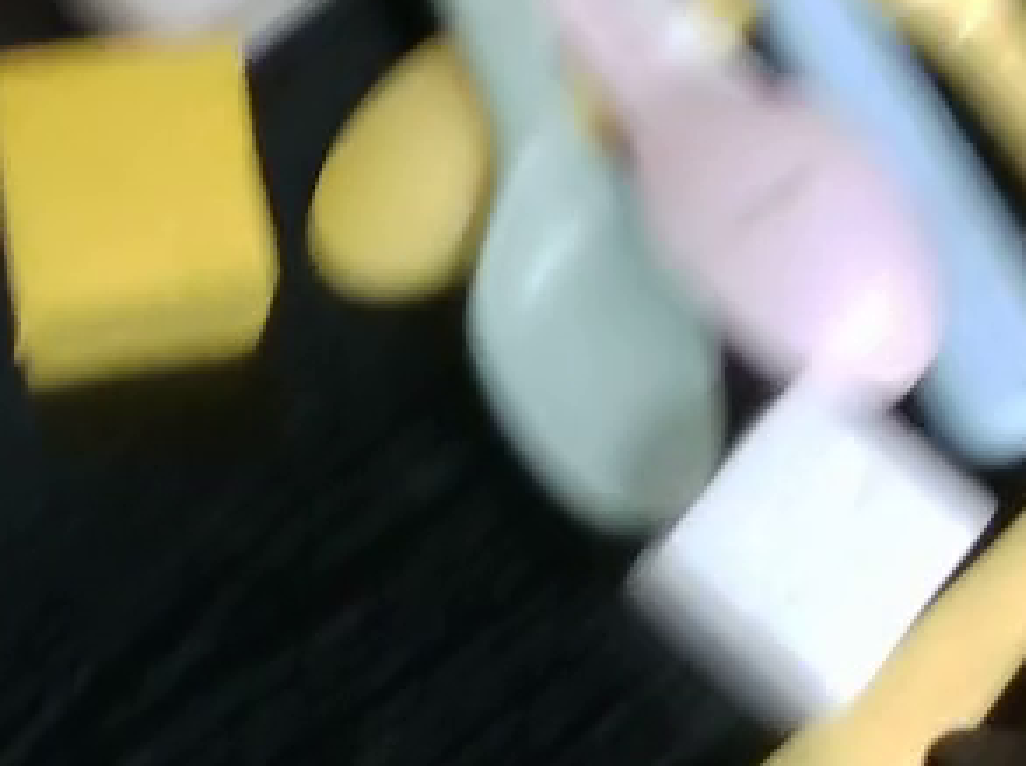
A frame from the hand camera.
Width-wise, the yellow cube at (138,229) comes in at 0.039 metres.
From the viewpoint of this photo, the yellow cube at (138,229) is 0.311 metres away.
